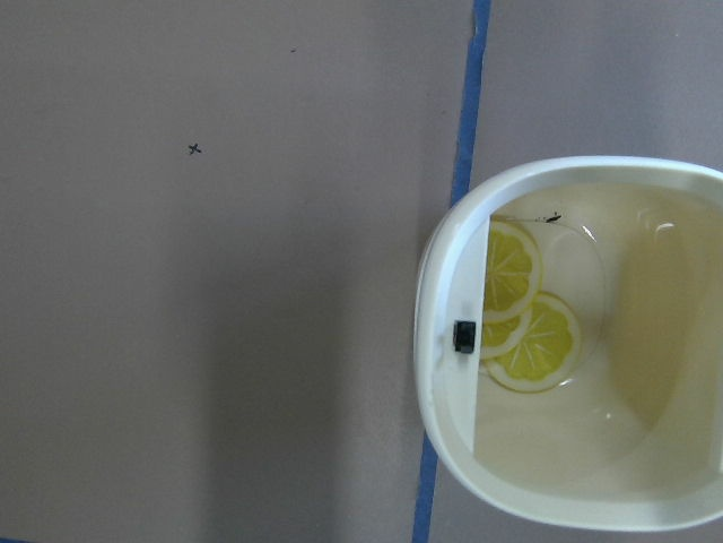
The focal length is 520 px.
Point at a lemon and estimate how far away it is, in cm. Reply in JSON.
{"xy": [513, 277], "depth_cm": 31.6}
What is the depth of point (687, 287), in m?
0.24
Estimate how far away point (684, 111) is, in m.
0.31
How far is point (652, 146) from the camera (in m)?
0.31
